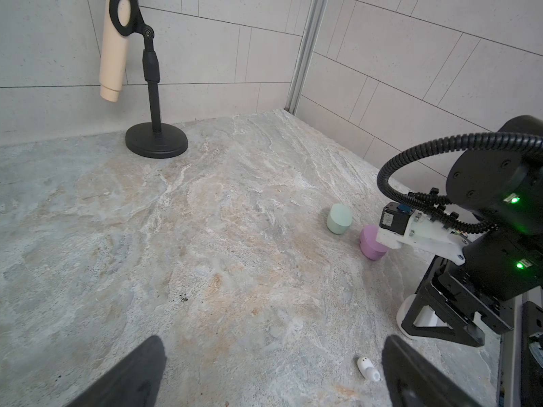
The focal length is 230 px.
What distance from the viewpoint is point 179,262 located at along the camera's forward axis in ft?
0.967

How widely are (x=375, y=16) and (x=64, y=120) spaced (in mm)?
738

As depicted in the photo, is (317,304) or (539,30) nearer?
(317,304)

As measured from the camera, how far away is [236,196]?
0.414m

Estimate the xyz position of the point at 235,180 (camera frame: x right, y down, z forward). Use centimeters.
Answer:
(-7.2, -4.0, 44.9)

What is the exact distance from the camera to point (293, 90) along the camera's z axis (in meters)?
0.818

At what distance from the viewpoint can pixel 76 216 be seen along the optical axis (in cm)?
31.0

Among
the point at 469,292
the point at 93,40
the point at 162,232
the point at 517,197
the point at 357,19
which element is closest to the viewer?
the point at 517,197

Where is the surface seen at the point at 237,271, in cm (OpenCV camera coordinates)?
(-4.6, 8.7, 30.4)

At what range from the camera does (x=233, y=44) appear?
0.589m

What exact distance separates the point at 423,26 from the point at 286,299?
653 mm

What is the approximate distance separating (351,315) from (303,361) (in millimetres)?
92

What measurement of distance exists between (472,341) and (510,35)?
566mm

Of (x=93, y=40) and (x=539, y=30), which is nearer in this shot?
(x=93, y=40)

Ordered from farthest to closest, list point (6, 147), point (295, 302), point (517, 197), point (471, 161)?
point (6, 147), point (295, 302), point (471, 161), point (517, 197)

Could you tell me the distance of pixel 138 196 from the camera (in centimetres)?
36.2

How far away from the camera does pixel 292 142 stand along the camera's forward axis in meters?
0.635

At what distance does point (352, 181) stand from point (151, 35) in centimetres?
47.0

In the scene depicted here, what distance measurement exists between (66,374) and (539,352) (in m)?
0.556

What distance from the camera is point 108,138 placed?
0.454 metres

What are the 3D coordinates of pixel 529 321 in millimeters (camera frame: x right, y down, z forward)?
(396, 168, 337)

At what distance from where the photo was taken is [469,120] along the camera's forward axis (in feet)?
1.758
